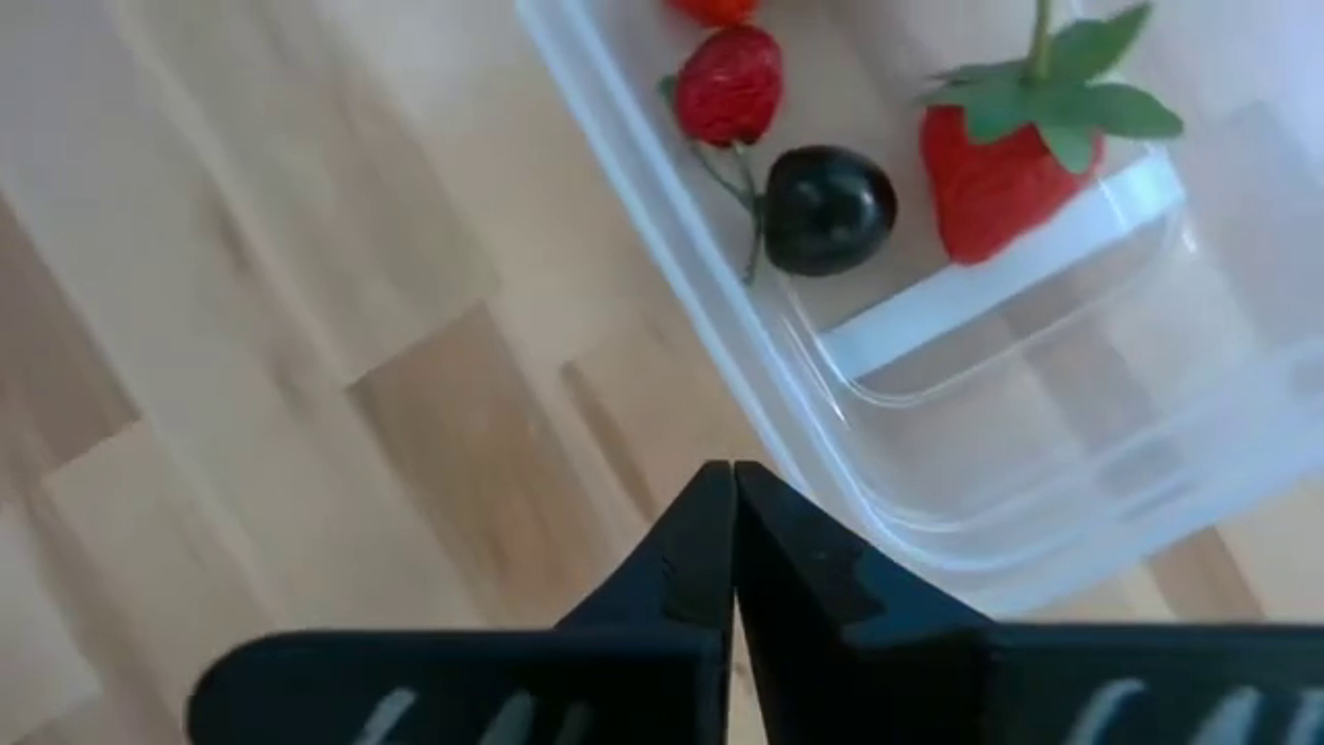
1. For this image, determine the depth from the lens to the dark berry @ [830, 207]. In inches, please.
Close to 5.2 in.
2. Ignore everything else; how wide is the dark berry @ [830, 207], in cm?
Just about 2.8 cm.
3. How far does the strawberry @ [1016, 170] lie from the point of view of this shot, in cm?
Depth: 12.7 cm.
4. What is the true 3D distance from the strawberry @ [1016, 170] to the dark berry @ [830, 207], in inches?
The distance is about 1.4 in.
